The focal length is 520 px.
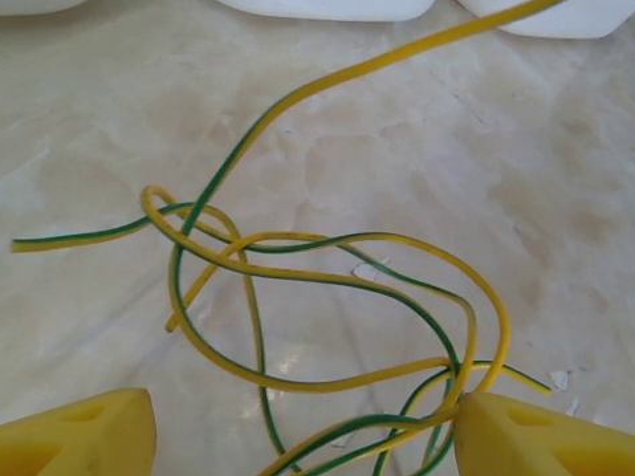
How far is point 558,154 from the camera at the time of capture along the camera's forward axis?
0.812ft

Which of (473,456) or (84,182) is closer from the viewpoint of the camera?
(473,456)

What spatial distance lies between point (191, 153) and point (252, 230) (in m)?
0.03

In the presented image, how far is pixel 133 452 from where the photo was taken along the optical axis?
85 millimetres

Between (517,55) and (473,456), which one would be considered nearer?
(473,456)

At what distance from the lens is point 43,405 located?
111 mm

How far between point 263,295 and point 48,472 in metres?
0.09

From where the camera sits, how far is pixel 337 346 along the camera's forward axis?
0.15 m

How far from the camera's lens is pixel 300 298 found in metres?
0.15

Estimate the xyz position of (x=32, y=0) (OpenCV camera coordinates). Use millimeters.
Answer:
(-90, -75, 158)

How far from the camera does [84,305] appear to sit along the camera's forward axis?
0.13 meters

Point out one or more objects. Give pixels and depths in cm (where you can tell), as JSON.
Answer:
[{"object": "counter", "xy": [574, 196], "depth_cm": 23.3}, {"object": "yellow-green cable", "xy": [284, 238]}]

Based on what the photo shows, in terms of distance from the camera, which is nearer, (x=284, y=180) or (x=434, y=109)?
(x=284, y=180)

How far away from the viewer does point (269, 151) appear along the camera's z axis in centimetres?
17.8

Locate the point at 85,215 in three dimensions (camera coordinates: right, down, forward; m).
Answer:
(-0.063, -0.006, 0.139)

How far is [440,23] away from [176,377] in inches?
9.27

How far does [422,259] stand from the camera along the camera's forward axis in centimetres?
17.7

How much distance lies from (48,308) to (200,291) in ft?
0.12
